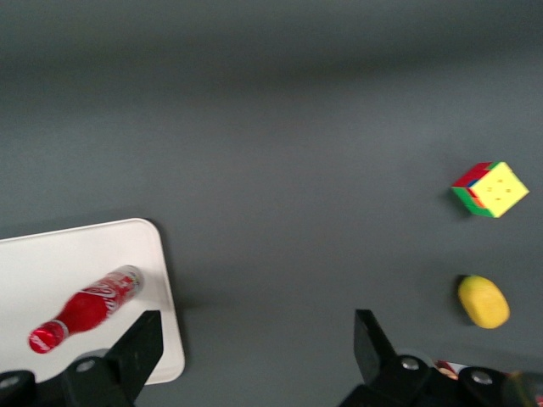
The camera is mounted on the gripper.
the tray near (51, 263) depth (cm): 50.7
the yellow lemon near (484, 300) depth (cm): 46.4
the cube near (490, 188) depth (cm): 44.2
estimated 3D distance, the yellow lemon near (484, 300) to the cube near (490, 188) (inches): 6.4
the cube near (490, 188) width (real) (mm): 78
